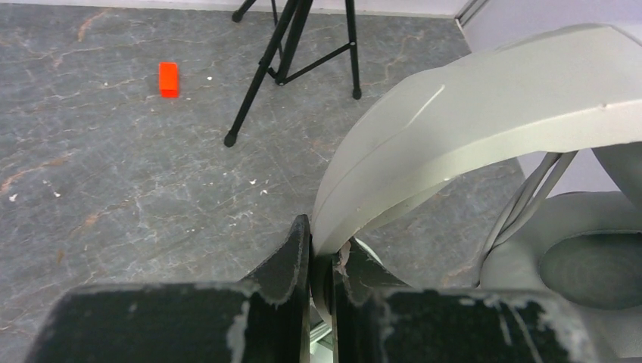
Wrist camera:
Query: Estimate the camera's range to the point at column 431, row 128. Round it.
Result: Its depth is about 8 centimeters.
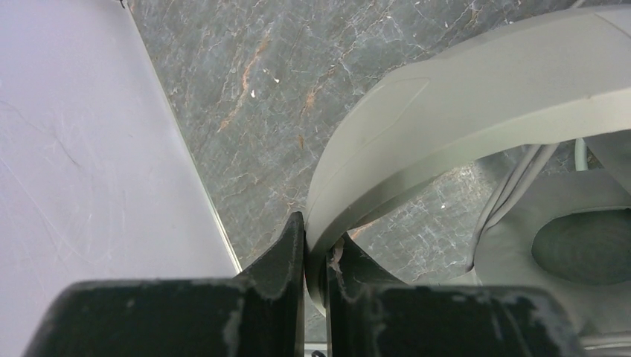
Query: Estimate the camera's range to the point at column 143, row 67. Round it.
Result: Its depth is about 61 centimeters.
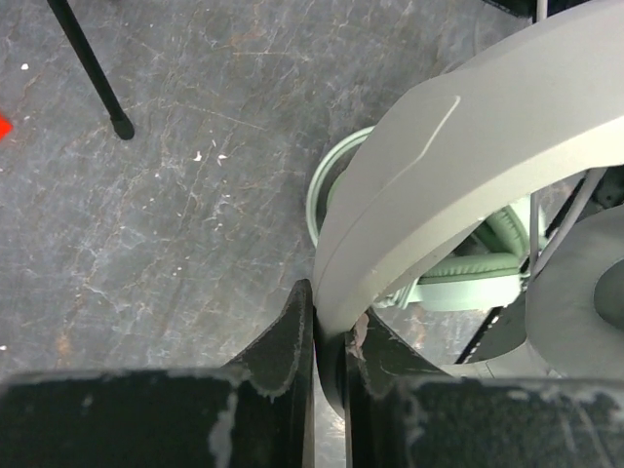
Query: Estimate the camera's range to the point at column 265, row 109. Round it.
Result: Its depth is about 46 centimeters.
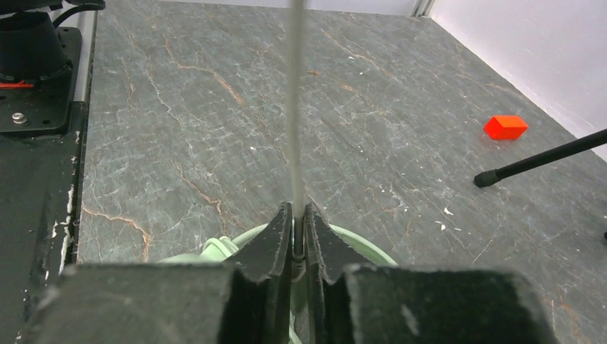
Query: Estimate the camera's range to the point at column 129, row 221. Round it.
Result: Its depth is about 26 centimeters.
